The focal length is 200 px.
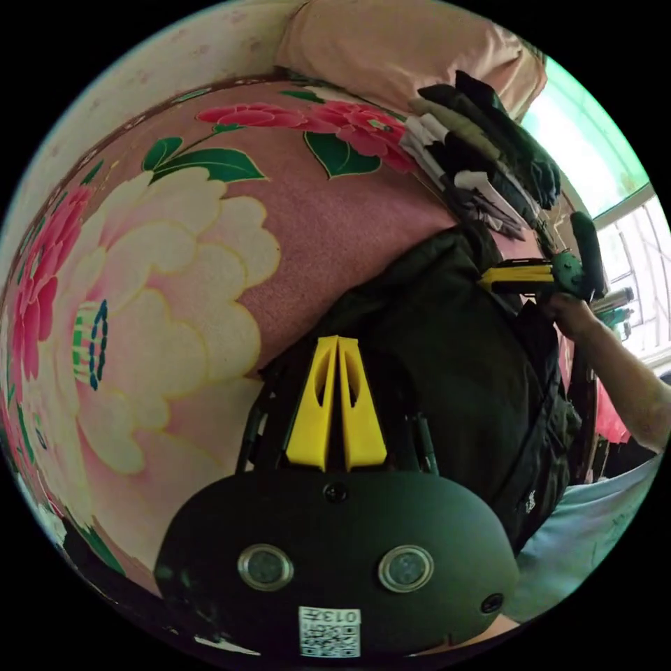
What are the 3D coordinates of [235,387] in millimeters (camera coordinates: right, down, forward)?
(-94, 42, 163)

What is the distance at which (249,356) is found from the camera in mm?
172

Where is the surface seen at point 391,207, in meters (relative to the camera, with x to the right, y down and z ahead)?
(0.085, -0.213, 0.265)

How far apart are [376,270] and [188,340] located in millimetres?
221

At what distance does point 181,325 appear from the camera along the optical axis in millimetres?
160

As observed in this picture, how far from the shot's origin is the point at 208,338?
16.5 centimetres

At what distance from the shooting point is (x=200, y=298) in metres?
0.170

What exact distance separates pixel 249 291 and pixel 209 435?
0.146 meters

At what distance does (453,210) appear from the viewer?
31.3cm

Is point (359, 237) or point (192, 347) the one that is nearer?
point (192, 347)

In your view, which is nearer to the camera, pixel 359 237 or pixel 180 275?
pixel 180 275

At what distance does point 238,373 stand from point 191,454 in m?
0.096

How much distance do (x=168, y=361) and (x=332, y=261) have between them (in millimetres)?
205

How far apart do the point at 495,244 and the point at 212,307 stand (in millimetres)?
432

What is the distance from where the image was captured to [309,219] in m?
0.221

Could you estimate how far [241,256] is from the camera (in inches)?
7.45

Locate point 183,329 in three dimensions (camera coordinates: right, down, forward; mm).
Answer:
(-153, -12, 160)

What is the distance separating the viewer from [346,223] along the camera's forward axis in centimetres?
23.4

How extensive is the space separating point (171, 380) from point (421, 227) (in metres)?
0.390

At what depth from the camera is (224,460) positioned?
0.475 feet

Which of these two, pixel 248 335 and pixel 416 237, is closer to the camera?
pixel 248 335
